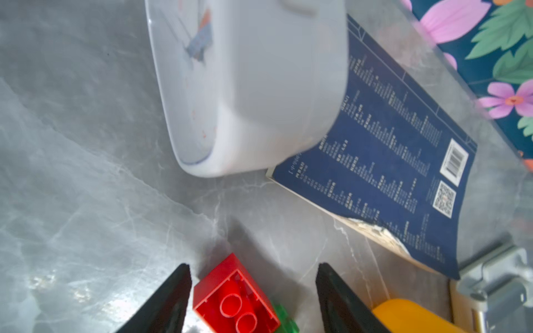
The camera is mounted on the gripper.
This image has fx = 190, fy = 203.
Laterally, the green brick seen at column 285, row 320 lies away from the gripper tips by 2cm right.
Getting the fingertips onto the upturned red brick seen at column 236, row 300 requires moving 1cm left, 3cm down and 1cm forward.
In the wrist view, the vertical jog that puts the tool tip in line with the green brick seen at column 285, row 320 is 6cm down.
